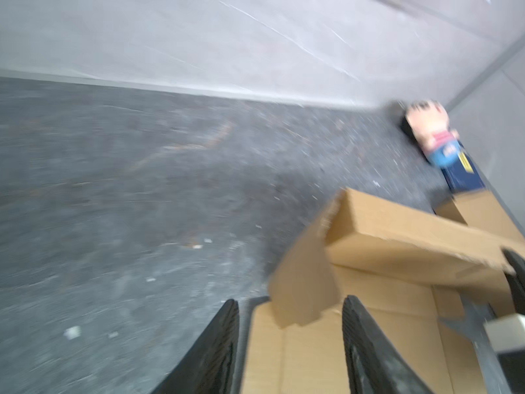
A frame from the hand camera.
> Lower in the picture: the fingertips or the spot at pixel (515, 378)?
The spot at pixel (515, 378)
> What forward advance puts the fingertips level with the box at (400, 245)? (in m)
0.097 m
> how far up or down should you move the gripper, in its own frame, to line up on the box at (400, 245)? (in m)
Down by 0.049 m
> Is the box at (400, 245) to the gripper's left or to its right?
Right
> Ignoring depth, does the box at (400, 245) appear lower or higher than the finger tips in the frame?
Higher
